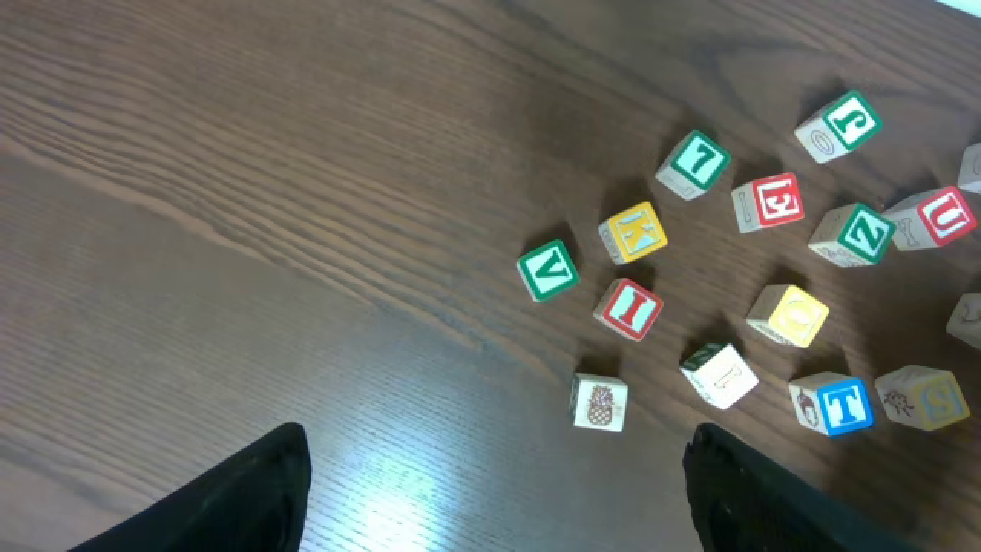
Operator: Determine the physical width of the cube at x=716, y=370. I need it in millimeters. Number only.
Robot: 34
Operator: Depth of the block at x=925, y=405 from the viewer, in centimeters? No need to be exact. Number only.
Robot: 31
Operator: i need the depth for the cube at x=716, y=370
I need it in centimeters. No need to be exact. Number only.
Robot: 31
